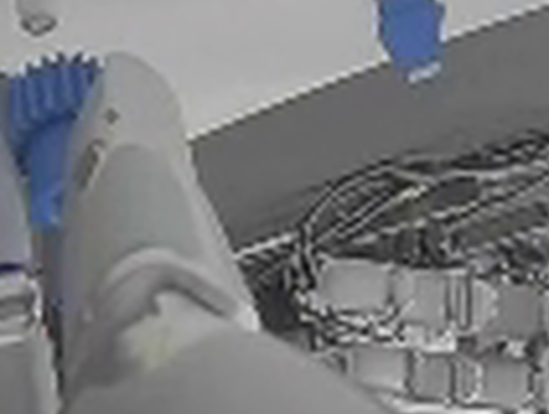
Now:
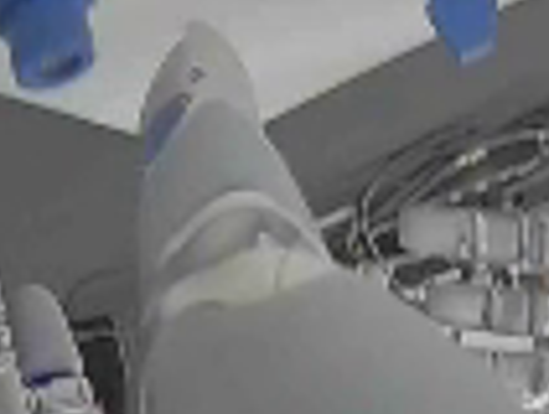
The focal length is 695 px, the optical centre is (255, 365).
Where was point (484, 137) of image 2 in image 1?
[427, 170]
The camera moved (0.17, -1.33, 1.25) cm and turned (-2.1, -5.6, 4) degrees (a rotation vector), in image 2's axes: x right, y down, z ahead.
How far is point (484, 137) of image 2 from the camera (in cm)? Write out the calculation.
Match in image 1: (427, 170)
Lens distortion: too large to triangulate
Depth by eye ≈ 49.2 cm
